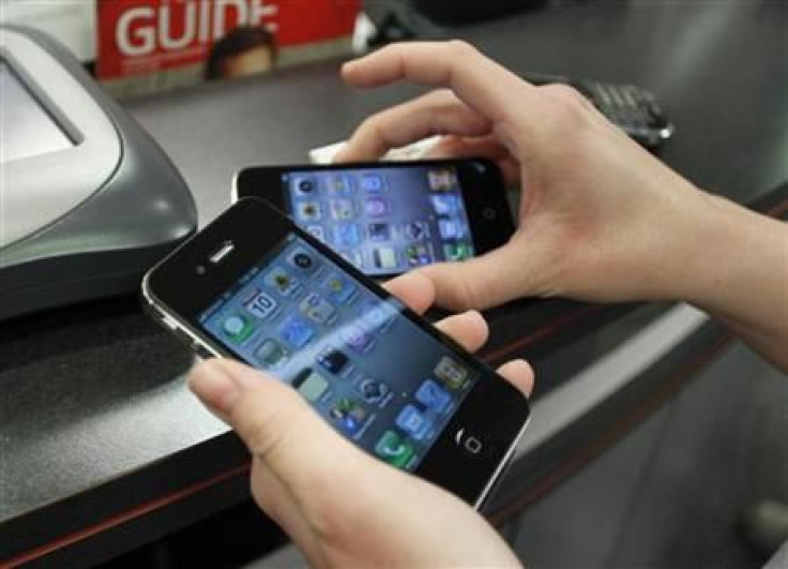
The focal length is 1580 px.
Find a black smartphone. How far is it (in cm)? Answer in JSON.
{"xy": [338, 346], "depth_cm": 44.0}
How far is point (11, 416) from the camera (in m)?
0.426
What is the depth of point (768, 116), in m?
0.609
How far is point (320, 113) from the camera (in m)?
0.562
